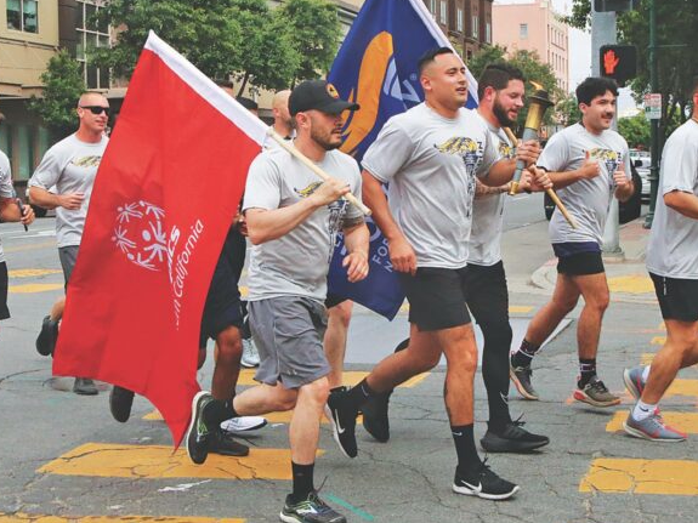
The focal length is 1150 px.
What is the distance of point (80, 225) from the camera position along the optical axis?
314 inches

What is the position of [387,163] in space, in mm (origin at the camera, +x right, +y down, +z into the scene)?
(185, -469, 5486)

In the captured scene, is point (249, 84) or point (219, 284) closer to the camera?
point (219, 284)

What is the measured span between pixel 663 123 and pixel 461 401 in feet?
93.6

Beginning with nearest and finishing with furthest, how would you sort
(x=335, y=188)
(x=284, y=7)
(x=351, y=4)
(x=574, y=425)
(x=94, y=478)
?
(x=335, y=188) < (x=94, y=478) < (x=574, y=425) < (x=284, y=7) < (x=351, y=4)

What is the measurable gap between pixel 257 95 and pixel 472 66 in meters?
30.0

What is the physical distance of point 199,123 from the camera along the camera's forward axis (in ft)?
17.3

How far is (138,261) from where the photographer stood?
5.66 meters

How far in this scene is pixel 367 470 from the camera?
18.7ft

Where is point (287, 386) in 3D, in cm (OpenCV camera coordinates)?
(-27, 54, 501)

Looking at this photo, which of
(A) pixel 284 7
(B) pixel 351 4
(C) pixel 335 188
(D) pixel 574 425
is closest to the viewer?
(C) pixel 335 188

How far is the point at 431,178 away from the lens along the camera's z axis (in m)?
5.54

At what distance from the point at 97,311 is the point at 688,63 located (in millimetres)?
30274

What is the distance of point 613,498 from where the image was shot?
5137mm

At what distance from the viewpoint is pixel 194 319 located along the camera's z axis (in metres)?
5.01

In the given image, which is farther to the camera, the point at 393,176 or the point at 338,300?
the point at 338,300

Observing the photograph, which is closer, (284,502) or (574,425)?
(284,502)

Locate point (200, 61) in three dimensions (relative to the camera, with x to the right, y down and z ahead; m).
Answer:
(-5.21, -7.04, 40.28)

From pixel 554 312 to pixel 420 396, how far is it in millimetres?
1028

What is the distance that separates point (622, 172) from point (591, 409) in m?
1.47

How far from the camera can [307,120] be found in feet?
16.6

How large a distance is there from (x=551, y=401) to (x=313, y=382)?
2815mm

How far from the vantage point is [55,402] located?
7.48 meters
